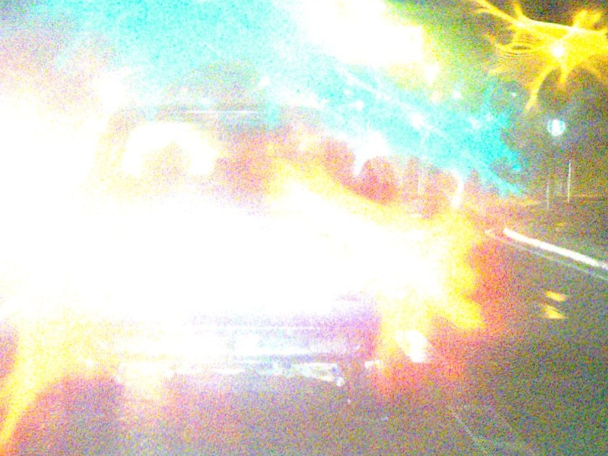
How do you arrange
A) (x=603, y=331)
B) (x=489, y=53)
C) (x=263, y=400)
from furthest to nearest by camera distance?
(x=489, y=53), (x=603, y=331), (x=263, y=400)

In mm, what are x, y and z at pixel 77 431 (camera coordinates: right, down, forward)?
(-1122, 1003, 12570)

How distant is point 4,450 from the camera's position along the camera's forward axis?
1249cm

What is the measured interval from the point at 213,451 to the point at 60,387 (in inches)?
32.4

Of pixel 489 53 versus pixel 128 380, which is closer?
pixel 128 380

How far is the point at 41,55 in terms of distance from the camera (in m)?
12.5

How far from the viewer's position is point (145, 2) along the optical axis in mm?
12508

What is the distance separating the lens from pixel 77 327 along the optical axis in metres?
12.6

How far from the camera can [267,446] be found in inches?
496

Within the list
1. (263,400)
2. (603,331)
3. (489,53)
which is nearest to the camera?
(263,400)

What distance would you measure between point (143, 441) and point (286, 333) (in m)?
0.89

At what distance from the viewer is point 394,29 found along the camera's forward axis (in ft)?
206

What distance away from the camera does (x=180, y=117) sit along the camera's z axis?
12710mm

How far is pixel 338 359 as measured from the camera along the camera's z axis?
12.6 metres

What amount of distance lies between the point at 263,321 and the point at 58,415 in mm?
1140

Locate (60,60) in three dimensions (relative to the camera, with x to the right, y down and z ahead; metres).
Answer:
(-1.23, -0.84, 12.67)

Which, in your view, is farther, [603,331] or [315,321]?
[603,331]

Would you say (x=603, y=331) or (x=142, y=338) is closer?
(x=142, y=338)

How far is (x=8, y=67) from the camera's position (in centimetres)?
1257

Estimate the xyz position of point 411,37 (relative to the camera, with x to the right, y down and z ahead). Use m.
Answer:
(2.65, -4.70, 62.78)

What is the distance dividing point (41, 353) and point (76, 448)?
492 mm

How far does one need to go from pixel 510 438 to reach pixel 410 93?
50.3 metres

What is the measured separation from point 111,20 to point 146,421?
204 centimetres
